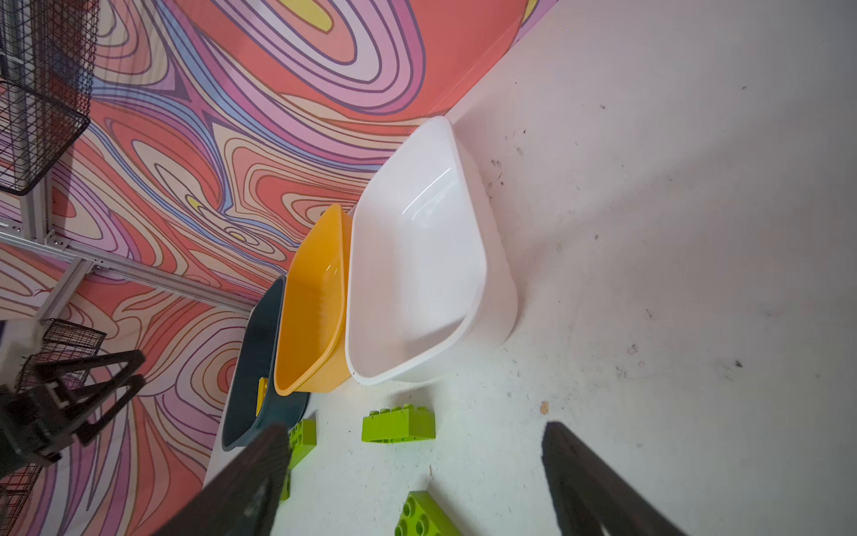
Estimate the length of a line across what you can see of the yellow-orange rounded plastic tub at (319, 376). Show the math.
True size: about 24.9 cm
Edges: (312, 392), (313, 226)
Size in pixels = sqrt((313 - 312)^2 + (392 - 226)^2) = 166 px
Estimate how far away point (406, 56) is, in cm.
41.7
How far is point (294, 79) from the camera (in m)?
0.442
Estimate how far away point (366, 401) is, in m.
0.337
